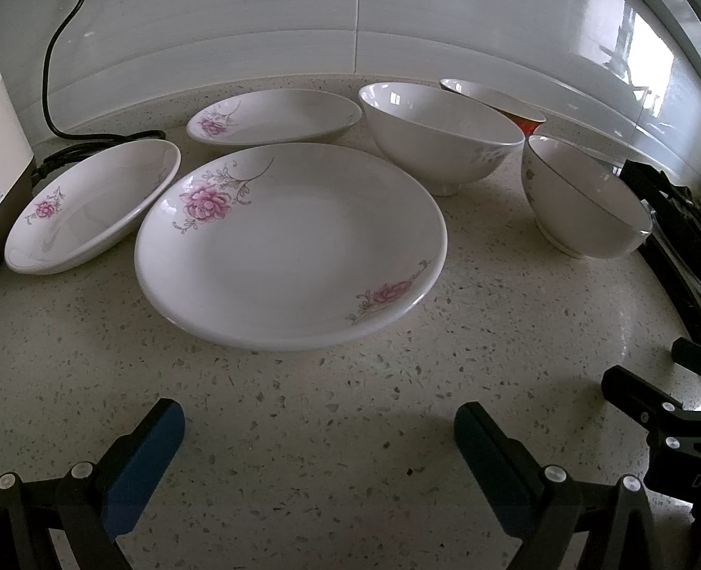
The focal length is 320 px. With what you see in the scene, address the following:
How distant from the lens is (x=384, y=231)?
16.8cm

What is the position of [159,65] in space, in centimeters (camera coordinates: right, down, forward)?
(-18.8, -23.5, 23.0)

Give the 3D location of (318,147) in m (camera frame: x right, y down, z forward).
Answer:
(-0.019, -0.087, 0.189)

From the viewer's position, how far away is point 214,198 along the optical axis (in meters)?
0.170

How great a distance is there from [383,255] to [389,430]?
8.5 cm

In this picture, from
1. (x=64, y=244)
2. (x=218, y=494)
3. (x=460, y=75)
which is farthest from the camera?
(x=460, y=75)

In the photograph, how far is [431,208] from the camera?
0.155 metres

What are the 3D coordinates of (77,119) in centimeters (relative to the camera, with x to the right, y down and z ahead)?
(-30.2, -20.1, 22.8)

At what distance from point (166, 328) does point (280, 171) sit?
11.8 cm

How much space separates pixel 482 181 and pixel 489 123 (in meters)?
0.050

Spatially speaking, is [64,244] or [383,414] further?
[64,244]

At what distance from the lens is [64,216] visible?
0.175m

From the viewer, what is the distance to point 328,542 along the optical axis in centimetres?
7.9

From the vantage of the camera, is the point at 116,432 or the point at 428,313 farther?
the point at 428,313

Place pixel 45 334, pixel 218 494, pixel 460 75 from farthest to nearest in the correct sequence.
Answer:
pixel 460 75
pixel 45 334
pixel 218 494

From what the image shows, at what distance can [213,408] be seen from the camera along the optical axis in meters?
0.105

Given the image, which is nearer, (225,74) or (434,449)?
(434,449)

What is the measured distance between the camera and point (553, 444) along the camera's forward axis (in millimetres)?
105

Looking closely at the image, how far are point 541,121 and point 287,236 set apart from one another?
0.787ft

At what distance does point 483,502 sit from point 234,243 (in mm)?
165

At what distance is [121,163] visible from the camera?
0.661 feet

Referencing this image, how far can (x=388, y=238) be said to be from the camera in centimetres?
16.4

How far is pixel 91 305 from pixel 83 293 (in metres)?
0.014
